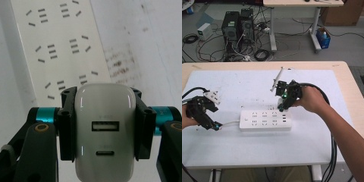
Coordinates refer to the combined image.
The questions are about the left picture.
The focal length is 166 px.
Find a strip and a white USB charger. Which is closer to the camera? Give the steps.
Strip: pixel (62, 45), depth ~ 18.4 cm
White USB charger: pixel (105, 129), depth ~ 8.1 cm
Compare the depths: 8.1 < 18.4
Answer: white USB charger
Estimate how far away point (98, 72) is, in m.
0.186
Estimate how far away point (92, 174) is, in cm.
8.4
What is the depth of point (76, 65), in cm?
18.4
